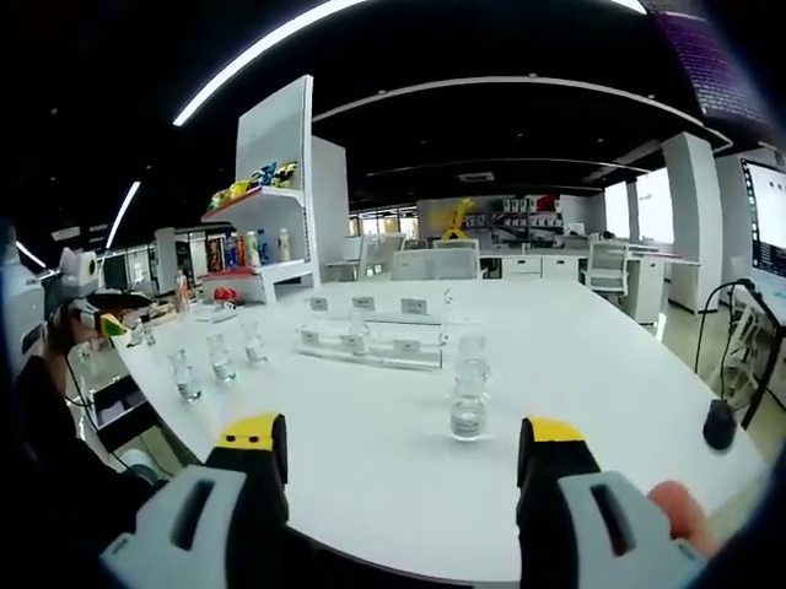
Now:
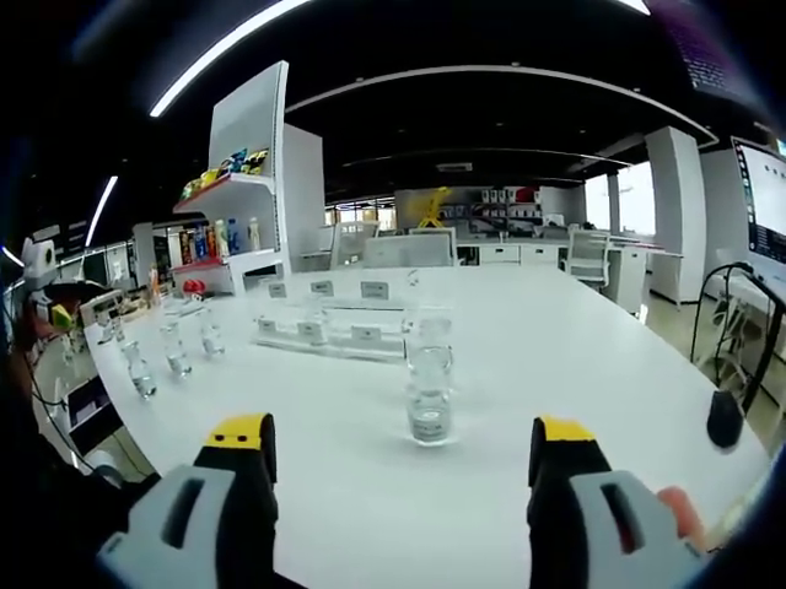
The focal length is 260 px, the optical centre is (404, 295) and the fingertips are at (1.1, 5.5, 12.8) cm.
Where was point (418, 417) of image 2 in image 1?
[459, 416]
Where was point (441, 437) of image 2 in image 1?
[478, 433]
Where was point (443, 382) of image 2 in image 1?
[481, 388]
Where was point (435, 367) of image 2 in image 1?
[475, 375]
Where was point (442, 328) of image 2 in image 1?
[478, 343]
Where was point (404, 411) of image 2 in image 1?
[446, 412]
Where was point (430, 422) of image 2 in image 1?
[469, 420]
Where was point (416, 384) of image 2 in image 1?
[459, 390]
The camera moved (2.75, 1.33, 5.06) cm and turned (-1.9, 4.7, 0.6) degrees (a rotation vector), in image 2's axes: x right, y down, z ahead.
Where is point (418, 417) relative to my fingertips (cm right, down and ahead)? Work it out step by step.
Match in image 1: (459, 416)
Lens distortion: too large to triangulate
Estimated depth ≈ 21.7 cm
Right of the camera ≈ 1.3 cm
Down from the camera ≈ 11.1 cm
From the fingertips = (right, down, depth) - fingertips = (1.3, 11.1, 21.7) - (1.1, 5.5, 12.8) = (0.2, 5.6, 8.9) cm
Would closing now pinch that exact spot? no
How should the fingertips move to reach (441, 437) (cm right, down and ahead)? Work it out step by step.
Match in image 1: (478, 433)
Lens distortion: too large to triangulate
Estimated depth ≈ 22.2 cm
Right of the camera ≈ 3.6 cm
Down from the camera ≈ 13.7 cm
From the fingertips = (right, down, depth) - fingertips = (3.6, 13.7, 22.2) - (1.1, 5.5, 12.8) = (2.5, 8.2, 9.4) cm
Would closing now pinch that exact spot? no
